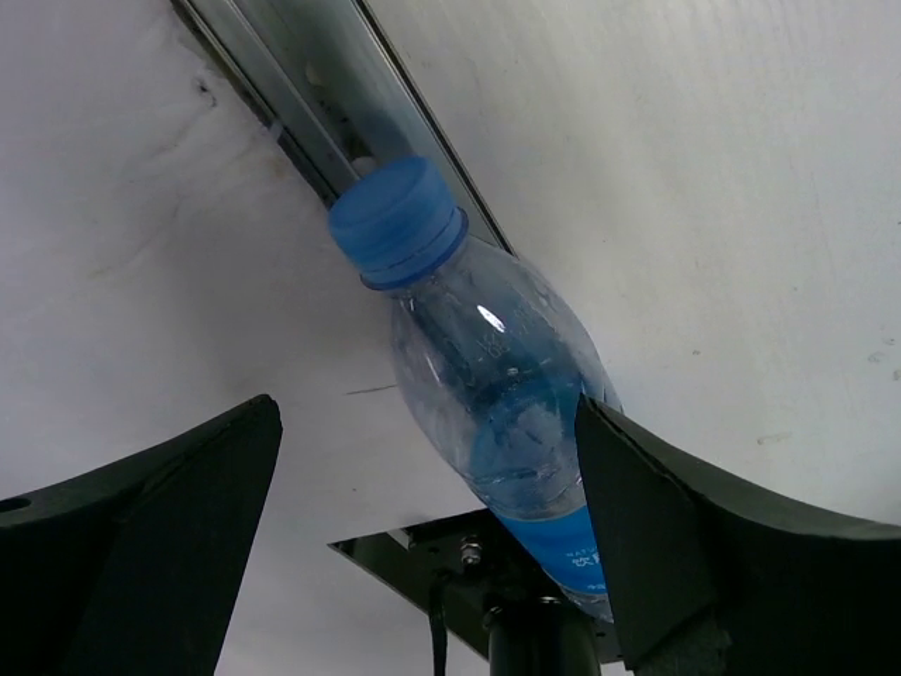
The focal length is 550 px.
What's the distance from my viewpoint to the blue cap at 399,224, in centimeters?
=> about 13.4 cm
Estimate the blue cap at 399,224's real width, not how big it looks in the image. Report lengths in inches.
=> about 1.2 in
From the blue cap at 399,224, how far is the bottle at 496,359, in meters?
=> about 0.046 m
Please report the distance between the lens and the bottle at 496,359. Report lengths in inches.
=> about 6.0 in
